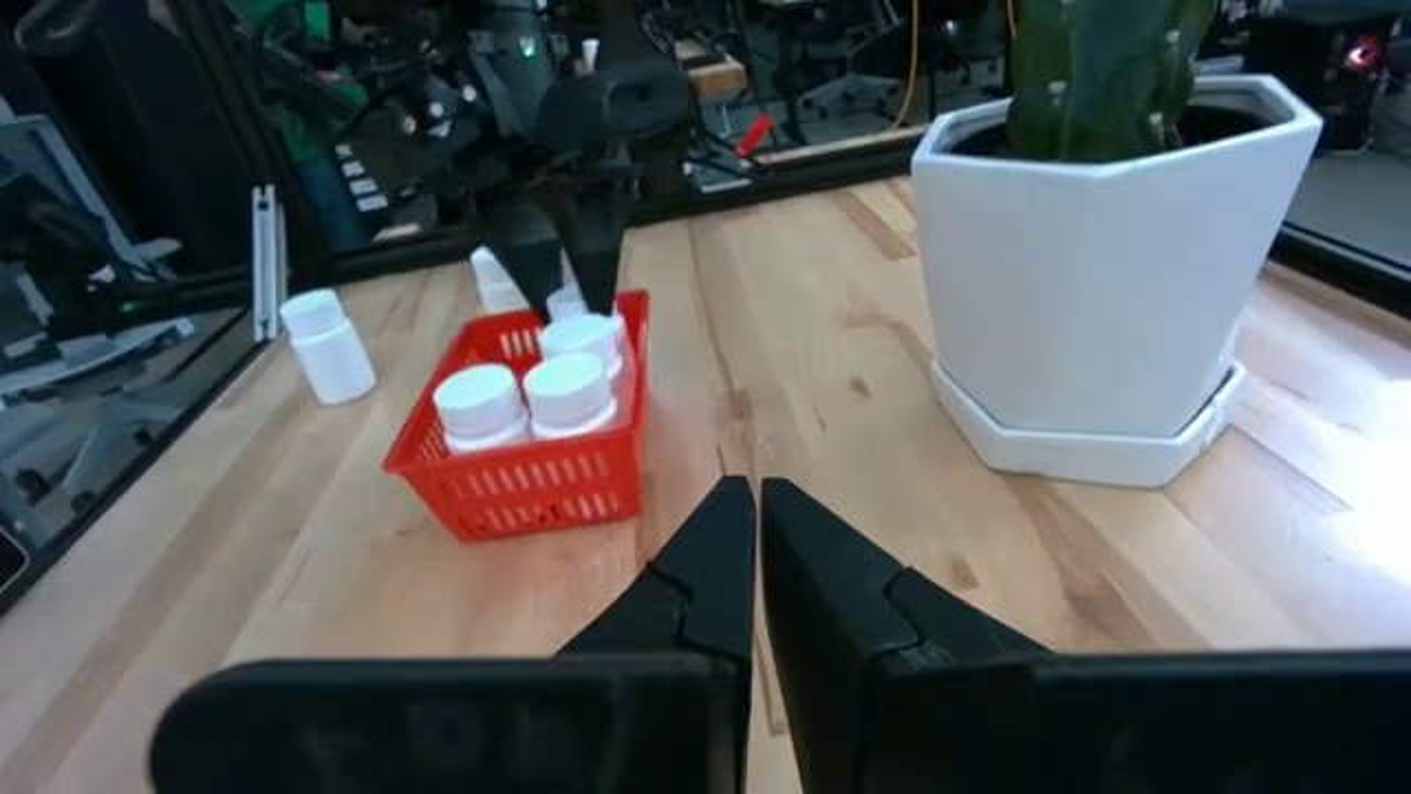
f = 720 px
the bottle at column 325, row 342 grip opening: 3.9 cm
camera-to-bottle at column 325, row 342 distance: 47.4 cm
deeper of the basket and the tall green cactus: the basket
